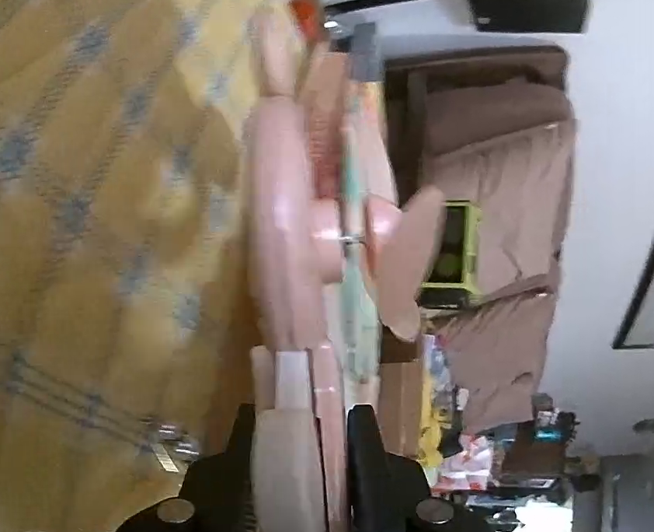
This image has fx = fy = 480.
How far away does the surface at (8, 286) sit from the point where this was shot (cm)? Answer in a sentence. Along the camera's viewing axis, the surface at (8, 286) is 9.7 cm out.
Between the surface at (97, 452) and the surface at (499, 446), which is nearer the lens? Answer in a sentence. Looking at the surface at (499, 446) and the surface at (97, 452), the camera sits closer to the surface at (97, 452).
how far between the surface at (131, 189) and the surface at (8, 286)
Report lengths in cm. Answer in a sentence. Between the surface at (131, 189) and the surface at (8, 286), the distance is 5.5 cm.
Range to the surface at (203, 138) (cm)? Tell me briefly. The surface at (203, 138) sits 17.9 cm from the camera.
Need depth of the surface at (474, 530) from the camera. Report lengths in cm. Answer in a sentence. The surface at (474, 530) lies at roughly 7.1 cm from the camera.
